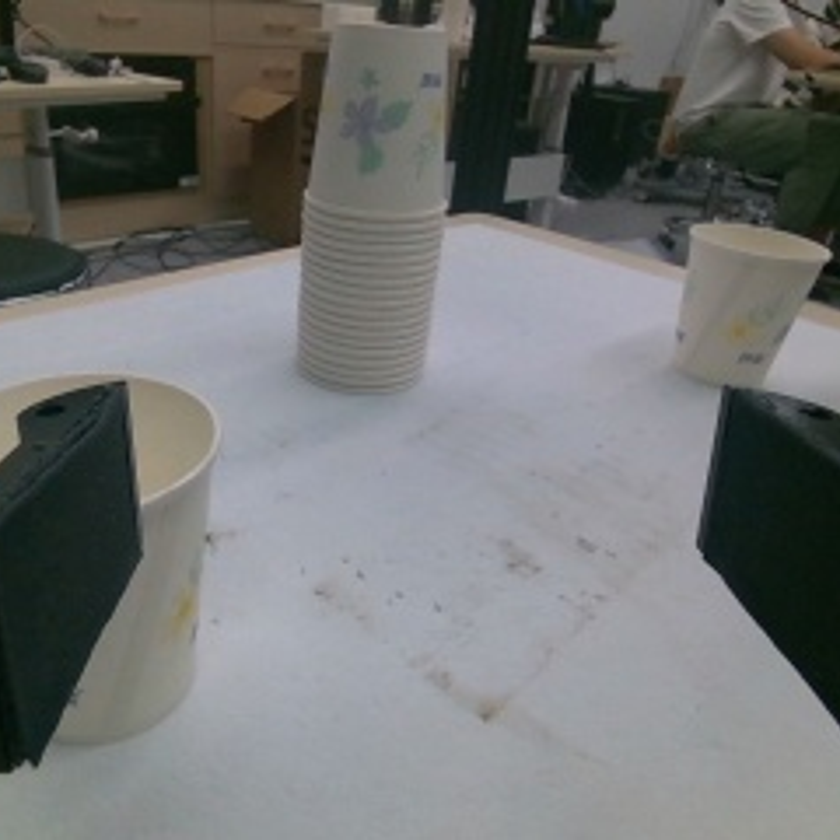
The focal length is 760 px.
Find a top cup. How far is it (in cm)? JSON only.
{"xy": [376, 173], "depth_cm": 34.8}
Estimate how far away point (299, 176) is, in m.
2.592
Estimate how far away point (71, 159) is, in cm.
251.6
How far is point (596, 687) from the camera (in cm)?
23.3
